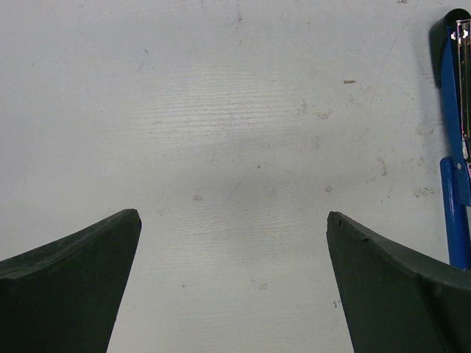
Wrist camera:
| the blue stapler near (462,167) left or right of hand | right |
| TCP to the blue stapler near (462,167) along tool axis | 12.7 cm |
